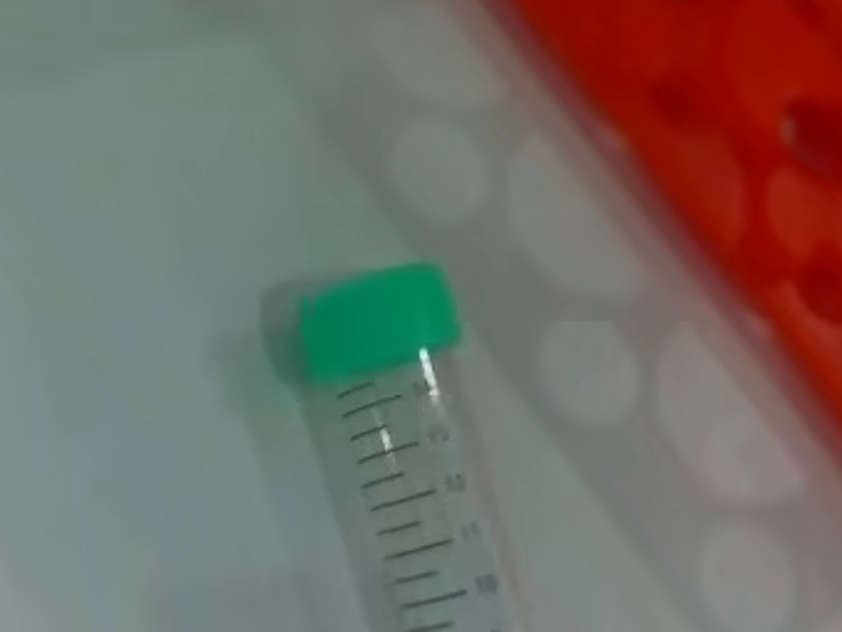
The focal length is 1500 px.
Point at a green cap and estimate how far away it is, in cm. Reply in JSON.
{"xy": [364, 327], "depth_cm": 19.0}
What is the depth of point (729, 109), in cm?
23.2
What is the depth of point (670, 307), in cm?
22.6
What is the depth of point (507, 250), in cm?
22.1
